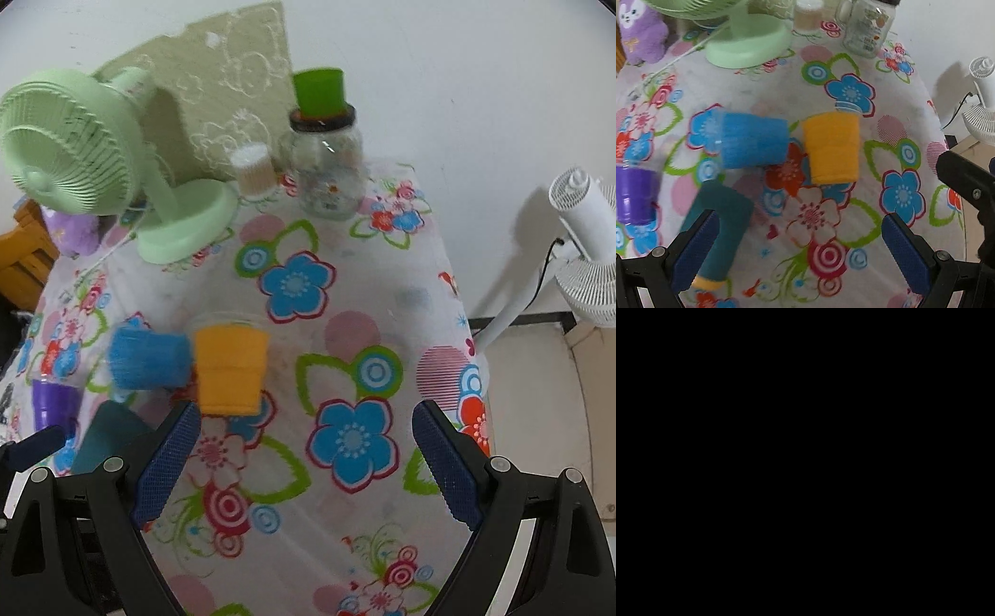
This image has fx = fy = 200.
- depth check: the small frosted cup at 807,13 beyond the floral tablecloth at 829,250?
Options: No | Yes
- Yes
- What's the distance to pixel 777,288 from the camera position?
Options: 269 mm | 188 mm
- 188 mm
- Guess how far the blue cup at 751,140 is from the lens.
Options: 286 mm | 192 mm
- 192 mm
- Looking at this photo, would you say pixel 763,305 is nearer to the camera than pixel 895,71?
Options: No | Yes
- Yes
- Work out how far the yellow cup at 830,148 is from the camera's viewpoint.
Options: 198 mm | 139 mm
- 198 mm
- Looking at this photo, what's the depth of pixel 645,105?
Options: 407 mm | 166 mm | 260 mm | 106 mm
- 260 mm
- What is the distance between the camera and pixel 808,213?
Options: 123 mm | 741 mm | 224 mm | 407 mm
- 224 mm
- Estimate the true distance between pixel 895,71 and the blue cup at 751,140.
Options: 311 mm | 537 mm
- 311 mm
